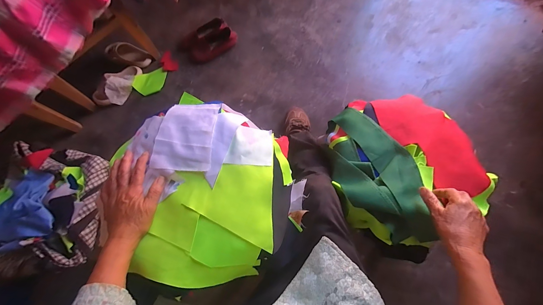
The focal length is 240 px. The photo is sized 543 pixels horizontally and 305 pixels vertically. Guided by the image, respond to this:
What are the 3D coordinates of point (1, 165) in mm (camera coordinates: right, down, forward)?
(-958, 45, 841)

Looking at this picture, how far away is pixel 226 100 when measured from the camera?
98.2cm

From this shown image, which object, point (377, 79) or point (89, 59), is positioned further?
point (89, 59)

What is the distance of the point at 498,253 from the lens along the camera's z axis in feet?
2.626

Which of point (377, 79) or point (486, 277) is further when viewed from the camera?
point (377, 79)

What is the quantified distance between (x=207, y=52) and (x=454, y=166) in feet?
3.129

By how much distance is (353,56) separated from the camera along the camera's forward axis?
1009 millimetres

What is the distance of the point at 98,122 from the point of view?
983 mm

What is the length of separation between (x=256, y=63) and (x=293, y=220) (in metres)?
0.762

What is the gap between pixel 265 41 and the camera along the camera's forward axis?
3.448ft

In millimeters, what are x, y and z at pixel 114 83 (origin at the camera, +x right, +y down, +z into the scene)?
(-639, -279, 964)

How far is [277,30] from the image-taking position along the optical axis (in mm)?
1069

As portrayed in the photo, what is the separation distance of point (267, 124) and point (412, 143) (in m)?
0.545

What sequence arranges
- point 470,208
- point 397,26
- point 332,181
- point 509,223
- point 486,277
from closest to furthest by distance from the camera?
1. point 486,277
2. point 470,208
3. point 332,181
4. point 509,223
5. point 397,26

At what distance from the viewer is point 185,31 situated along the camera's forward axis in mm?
1098

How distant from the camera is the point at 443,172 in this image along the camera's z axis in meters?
0.495

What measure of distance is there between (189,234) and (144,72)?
90.9cm

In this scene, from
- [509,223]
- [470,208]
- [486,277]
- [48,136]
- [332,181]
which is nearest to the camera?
[486,277]

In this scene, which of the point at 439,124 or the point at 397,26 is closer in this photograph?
the point at 439,124

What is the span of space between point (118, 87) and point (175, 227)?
33.47 inches

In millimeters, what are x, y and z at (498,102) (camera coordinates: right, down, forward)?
(879, -193, 916)

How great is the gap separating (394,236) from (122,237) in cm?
48.8

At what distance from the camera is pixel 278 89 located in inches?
38.80
